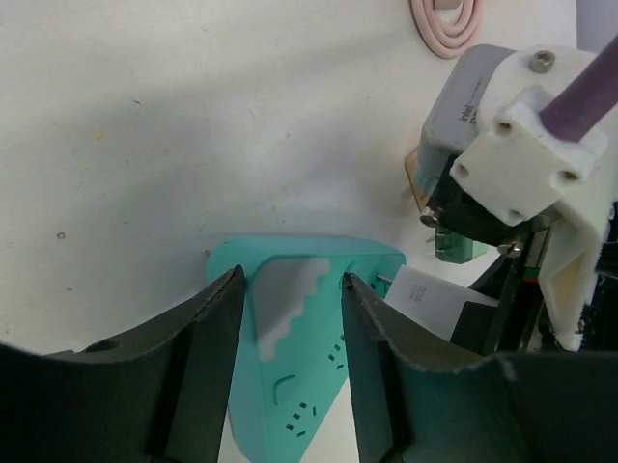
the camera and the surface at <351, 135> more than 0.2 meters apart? yep
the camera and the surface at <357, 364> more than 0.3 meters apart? nope
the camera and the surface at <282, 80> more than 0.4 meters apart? nope
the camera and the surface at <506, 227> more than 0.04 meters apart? yep
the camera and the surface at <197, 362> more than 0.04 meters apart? yep
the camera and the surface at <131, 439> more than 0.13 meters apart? nope
